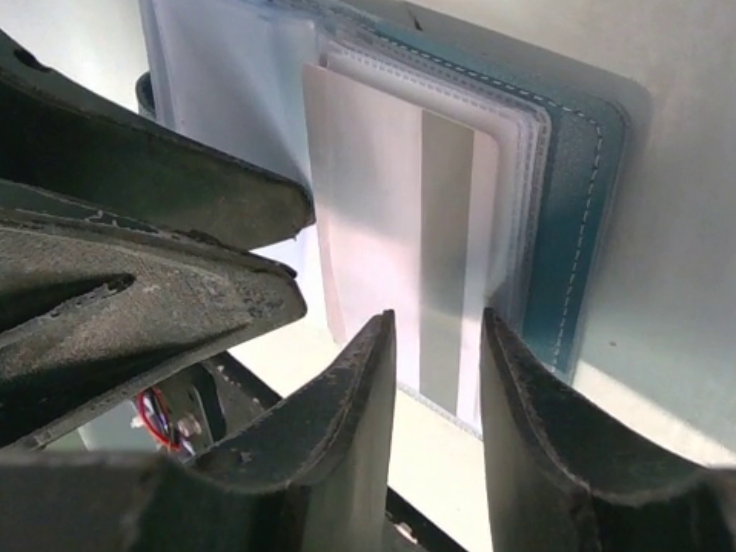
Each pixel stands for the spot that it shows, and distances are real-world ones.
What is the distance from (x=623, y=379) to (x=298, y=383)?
159 millimetres

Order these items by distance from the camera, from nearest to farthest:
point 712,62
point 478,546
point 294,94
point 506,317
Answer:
point 712,62
point 506,317
point 294,94
point 478,546

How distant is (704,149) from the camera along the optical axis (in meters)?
0.100

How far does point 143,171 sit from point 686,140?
0.135m

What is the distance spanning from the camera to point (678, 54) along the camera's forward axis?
97 mm

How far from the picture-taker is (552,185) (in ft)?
0.404

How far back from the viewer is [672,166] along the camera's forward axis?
0.106m

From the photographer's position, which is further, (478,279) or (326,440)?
(478,279)

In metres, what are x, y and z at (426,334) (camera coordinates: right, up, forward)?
(0.015, -0.015, 0.171)

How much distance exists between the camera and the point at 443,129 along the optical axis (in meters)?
0.133

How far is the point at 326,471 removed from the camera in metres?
0.069

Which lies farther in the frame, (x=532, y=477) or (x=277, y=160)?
(x=277, y=160)

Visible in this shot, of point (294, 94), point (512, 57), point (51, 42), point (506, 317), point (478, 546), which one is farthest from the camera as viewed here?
point (51, 42)

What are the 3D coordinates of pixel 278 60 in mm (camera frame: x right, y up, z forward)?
(-22, 54, 167)

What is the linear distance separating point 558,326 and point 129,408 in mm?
359

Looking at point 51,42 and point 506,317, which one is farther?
point 51,42

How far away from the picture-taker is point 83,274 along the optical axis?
0.462ft

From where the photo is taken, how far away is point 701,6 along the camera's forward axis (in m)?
0.091

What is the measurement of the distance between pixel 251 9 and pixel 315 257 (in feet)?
0.234

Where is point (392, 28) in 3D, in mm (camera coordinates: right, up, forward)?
(5, 53, 139)

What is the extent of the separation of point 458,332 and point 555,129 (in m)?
0.061

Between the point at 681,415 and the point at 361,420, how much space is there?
0.244 feet

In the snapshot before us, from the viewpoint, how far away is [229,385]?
0.323 metres
